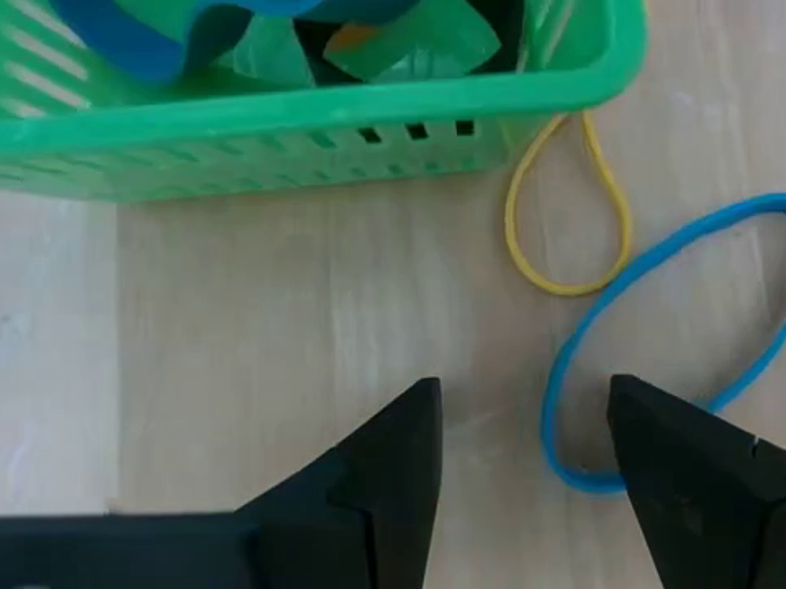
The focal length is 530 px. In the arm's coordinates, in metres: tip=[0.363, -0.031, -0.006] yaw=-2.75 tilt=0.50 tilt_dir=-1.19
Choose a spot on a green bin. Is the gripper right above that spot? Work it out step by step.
Green bin: at (61, 131)
Going straight down, the gripper lands at: (521, 392)
Offset right in the picture ≈ -0.060 m
Offset up in the picture ≈ 0.032 m
Picture right, in the arm's axes = (cos(yaw), sin(yaw)) = (cos(-2.75), sin(-2.75)) = (-0.924, -0.382)
Picture up, in the arm's axes = (-sin(yaw), cos(yaw)) = (0.382, -0.924)
Move = offset right * picture right + offset up * picture up = -0.060 * (-0.924, -0.382) + 0.032 * (0.382, -0.924) = (0.068, -0.007) m
New position = tip + move = (0.363, -0.031) + (0.068, -0.007) = (0.431, -0.038) m
Length of the move = sqrt(0.068^2 + (-0.007)^2) = 0.068 m
Lined up (within 0.02 m)? 0.068 >= 0.02, so no
